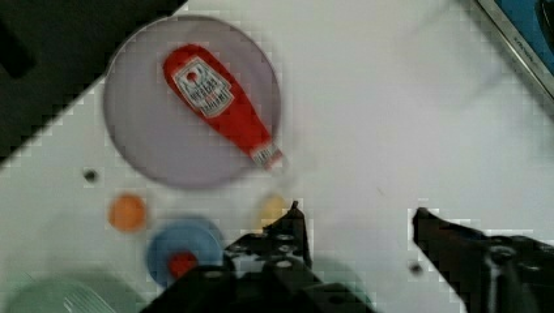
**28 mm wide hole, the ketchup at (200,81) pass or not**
No

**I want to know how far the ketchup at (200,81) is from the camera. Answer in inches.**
20.6 in

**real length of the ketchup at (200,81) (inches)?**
7.9 in

